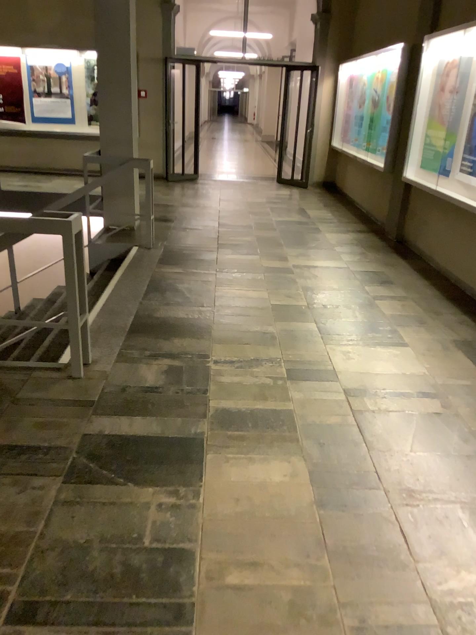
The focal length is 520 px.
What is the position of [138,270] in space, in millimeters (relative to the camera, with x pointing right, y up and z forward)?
(-913, 373, 4871)

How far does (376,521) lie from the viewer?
204cm

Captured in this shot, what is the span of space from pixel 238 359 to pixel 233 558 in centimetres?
154

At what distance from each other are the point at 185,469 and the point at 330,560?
73 cm

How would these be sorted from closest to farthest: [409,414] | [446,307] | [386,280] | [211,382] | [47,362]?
[409,414] → [211,382] → [47,362] → [446,307] → [386,280]

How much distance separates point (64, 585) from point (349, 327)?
2.68 meters

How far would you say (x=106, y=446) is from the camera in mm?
2406

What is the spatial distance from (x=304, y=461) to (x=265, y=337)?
1.34 meters

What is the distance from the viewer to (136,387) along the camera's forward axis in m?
2.91

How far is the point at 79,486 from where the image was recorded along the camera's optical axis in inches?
84.6

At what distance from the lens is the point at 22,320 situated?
15.0 feet

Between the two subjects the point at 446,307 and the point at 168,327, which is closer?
the point at 168,327

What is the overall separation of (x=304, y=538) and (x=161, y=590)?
553 millimetres

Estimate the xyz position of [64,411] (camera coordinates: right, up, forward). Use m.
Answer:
(-0.87, -0.51, 2.64)

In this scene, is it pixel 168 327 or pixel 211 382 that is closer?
pixel 211 382

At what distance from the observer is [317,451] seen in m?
2.44

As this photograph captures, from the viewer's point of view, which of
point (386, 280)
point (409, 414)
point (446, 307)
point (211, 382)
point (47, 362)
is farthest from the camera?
point (386, 280)

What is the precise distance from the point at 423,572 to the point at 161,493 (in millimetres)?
1021

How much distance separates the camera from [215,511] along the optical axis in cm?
206

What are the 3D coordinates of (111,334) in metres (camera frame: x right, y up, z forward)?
(-0.84, -0.16, 3.52)

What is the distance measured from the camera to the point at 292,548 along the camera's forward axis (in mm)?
1895

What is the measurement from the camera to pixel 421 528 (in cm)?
202
